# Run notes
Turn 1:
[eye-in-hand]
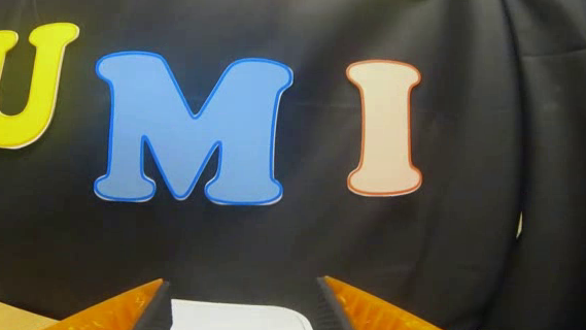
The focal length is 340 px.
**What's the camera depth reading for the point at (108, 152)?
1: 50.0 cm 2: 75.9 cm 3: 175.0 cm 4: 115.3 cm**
1

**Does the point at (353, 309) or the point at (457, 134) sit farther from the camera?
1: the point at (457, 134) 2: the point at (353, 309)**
1

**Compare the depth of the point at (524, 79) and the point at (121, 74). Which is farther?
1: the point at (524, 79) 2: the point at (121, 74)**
1

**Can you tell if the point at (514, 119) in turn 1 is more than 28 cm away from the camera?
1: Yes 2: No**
1

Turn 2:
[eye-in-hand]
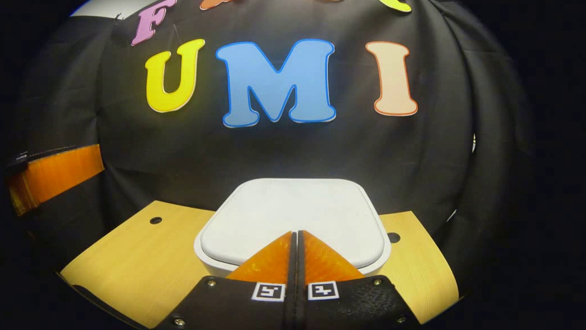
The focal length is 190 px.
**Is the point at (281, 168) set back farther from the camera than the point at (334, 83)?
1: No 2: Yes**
2

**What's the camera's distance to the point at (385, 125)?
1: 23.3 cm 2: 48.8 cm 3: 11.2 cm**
2

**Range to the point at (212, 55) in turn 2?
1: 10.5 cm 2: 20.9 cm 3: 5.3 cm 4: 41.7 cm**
4

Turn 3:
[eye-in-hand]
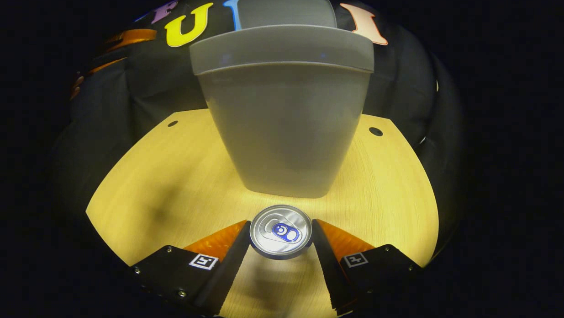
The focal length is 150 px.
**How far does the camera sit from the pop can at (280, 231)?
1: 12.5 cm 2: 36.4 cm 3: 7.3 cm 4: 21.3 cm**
1

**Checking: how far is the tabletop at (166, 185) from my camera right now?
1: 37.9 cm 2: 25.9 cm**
2

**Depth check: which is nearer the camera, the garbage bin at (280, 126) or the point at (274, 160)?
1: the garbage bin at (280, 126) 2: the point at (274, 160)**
1

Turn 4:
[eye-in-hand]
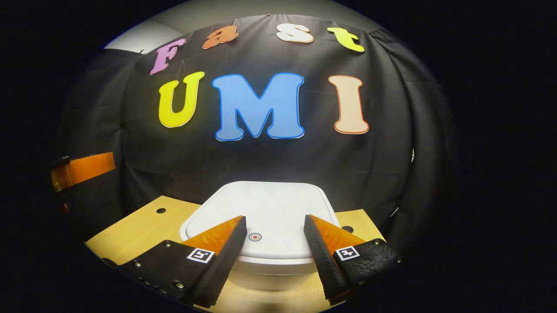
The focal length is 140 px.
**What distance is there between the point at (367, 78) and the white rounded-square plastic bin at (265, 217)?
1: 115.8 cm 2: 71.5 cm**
2

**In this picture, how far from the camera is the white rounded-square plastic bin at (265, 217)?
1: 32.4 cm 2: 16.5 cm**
2

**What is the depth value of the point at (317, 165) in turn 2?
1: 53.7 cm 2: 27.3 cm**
1

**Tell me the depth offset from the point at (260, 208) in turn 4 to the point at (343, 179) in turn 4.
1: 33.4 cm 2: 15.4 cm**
1

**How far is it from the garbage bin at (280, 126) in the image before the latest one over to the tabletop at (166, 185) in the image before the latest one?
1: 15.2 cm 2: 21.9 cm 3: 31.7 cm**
3

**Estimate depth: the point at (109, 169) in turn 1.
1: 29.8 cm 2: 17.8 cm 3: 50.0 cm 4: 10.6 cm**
3

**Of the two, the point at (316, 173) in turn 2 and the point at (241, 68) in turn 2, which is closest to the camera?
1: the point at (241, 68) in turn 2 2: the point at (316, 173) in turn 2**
1

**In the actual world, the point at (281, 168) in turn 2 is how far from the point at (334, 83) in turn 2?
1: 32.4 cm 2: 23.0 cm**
1

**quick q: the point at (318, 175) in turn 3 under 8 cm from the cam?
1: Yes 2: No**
2

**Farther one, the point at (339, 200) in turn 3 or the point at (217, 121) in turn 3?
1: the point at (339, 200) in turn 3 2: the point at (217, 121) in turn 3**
1

